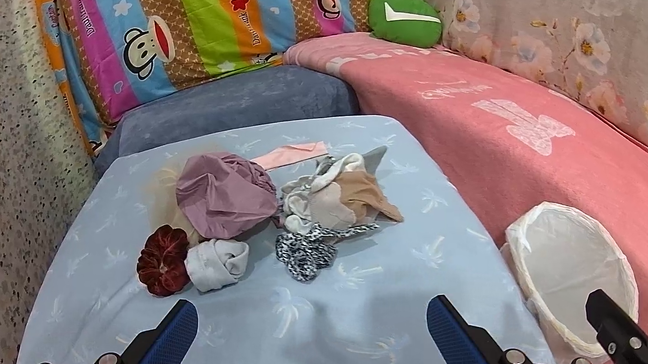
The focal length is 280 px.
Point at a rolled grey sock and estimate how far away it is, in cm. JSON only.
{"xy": [218, 263], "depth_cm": 26.5}
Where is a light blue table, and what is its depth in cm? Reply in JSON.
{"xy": [353, 354], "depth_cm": 22.5}
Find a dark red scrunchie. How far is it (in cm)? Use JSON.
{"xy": [163, 261], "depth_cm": 27.9}
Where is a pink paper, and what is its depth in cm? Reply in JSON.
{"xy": [293, 155], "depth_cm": 45.4}
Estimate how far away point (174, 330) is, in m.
0.09
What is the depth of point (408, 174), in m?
0.41
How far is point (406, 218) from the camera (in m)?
0.34
